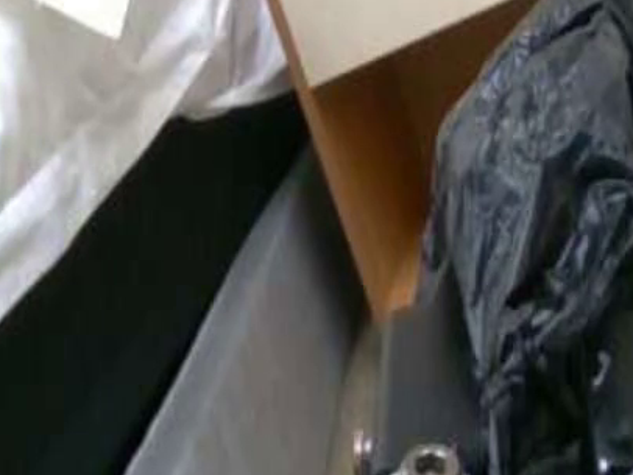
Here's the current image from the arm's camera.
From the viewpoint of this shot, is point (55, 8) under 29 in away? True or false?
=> True.
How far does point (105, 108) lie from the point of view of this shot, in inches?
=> Roughly 22.1 in.
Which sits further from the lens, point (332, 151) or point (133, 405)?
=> Point (332, 151).
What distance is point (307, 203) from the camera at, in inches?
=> Roughly 35.9 in.
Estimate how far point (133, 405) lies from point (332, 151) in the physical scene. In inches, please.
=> Roughly 12.1 in.
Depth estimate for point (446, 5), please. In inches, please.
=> Roughly 28.0 in.
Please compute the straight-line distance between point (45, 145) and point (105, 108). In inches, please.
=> Roughly 2.6 in.
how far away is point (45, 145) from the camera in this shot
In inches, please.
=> Roughly 19.8 in.
